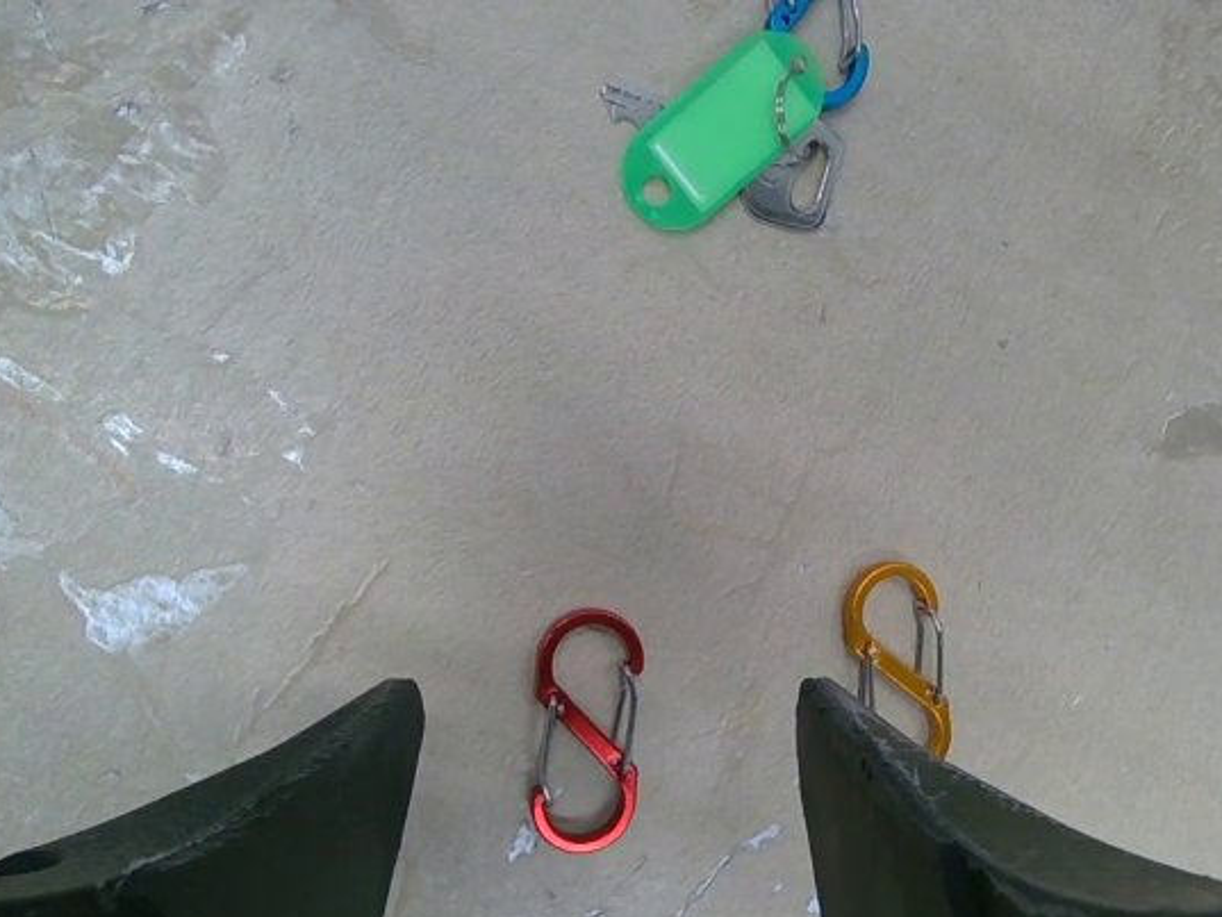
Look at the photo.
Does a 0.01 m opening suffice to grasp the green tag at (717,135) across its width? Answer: no
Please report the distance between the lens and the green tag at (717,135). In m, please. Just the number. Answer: 0.179
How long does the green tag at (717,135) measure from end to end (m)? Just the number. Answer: 0.048
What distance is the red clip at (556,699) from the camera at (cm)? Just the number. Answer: 18.1
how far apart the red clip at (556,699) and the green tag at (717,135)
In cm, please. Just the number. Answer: 12.0
